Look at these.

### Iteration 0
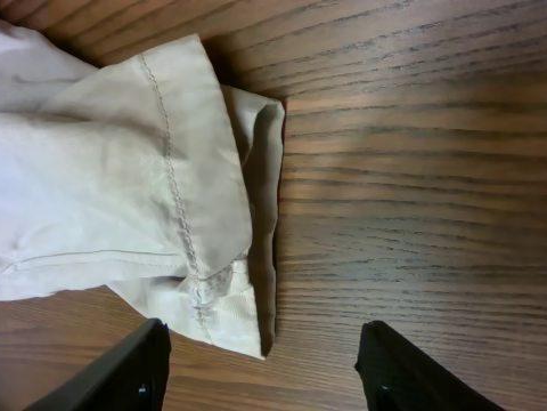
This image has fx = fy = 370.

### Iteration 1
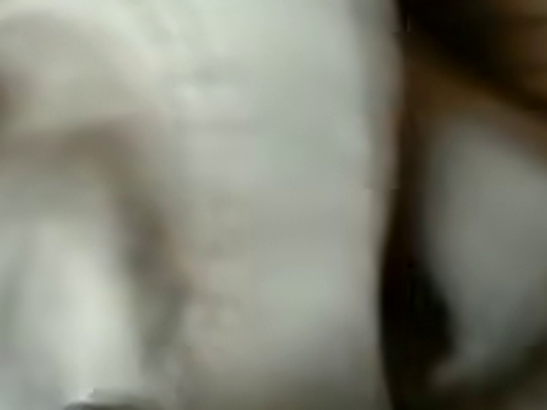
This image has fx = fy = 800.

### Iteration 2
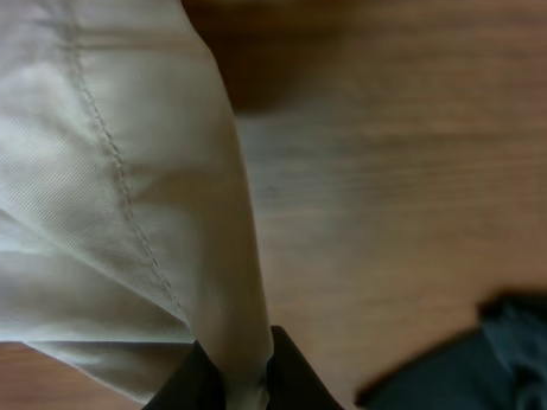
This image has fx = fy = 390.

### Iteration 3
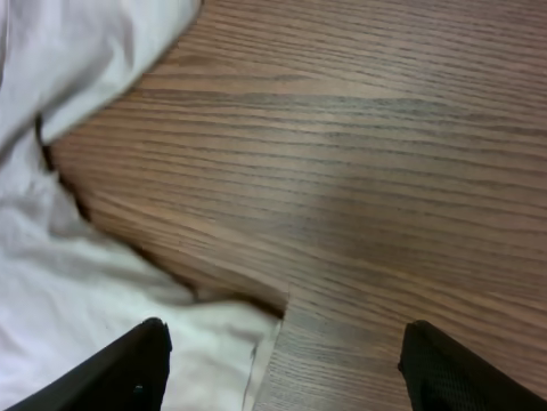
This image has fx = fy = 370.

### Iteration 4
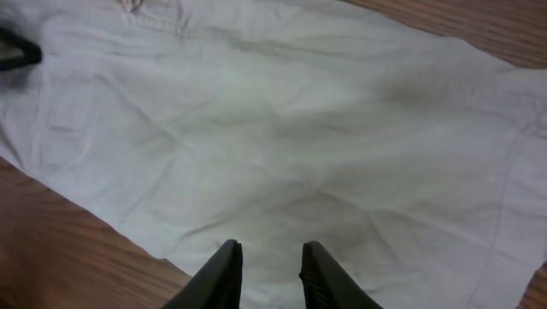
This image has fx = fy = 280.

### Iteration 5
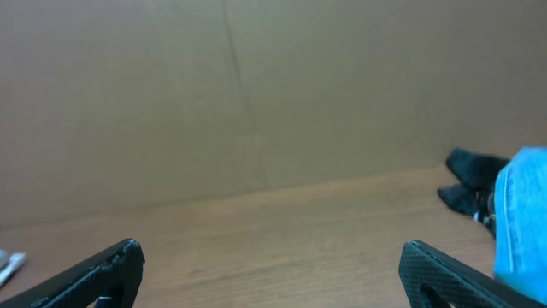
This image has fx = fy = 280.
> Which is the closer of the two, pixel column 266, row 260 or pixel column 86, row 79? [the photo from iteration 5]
Of pixel column 266, row 260 and pixel column 86, row 79, the lower depth value goes to pixel column 266, row 260.
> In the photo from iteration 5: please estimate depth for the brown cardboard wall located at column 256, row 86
In camera coordinates, the brown cardboard wall located at column 256, row 86 has a depth of 58.8 centimetres.
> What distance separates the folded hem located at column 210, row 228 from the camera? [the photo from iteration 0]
The estimated depth of the folded hem located at column 210, row 228 from the camera is 15.3 centimetres.
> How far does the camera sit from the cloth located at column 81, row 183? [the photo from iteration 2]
The estimated depth of the cloth located at column 81, row 183 from the camera is 14.4 centimetres.
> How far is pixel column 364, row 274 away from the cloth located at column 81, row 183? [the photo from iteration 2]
Between pixel column 364, row 274 and the cloth located at column 81, row 183, the distance is 13.7 centimetres.
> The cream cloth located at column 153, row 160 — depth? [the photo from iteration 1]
The camera is separated from the cream cloth located at column 153, row 160 by 10.0 centimetres.
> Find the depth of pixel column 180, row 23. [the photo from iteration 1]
Seen from the camera, pixel column 180, row 23 lies at a depth of 9.3 centimetres.
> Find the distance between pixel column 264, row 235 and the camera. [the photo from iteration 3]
Pixel column 264, row 235 sits 28.5 centimetres from the camera.
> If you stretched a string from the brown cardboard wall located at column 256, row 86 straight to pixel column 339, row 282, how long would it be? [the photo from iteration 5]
The brown cardboard wall located at column 256, row 86 and pixel column 339, row 282 are 40.2 centimetres apart.
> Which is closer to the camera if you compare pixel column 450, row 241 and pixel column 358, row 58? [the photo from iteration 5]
Of the two, pixel column 450, row 241 and pixel column 358, row 58, the one nearest the camera is pixel column 450, row 241.
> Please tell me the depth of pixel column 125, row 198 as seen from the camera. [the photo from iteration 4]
The distance between the lens and pixel column 125, row 198 is 30.9 centimetres.
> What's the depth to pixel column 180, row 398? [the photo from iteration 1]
Measured from the camera, pixel column 180, row 398 is 9.1 centimetres away.
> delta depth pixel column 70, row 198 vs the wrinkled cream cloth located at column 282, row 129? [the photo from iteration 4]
The distance from the camera to pixel column 70, row 198 minus the distance to the wrinkled cream cloth located at column 282, row 129 comes out to 8.1 centimetres.
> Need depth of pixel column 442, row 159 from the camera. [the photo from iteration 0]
The camera is separated from pixel column 442, row 159 by 14.1 centimetres.
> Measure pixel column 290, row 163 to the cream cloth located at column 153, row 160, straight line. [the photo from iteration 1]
Taking depth into account, pixel column 290, row 163 and the cream cloth located at column 153, row 160 are 2.0 centimetres apart.
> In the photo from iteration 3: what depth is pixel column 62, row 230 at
In camera coordinates, pixel column 62, row 230 has a depth of 32.1 centimetres.
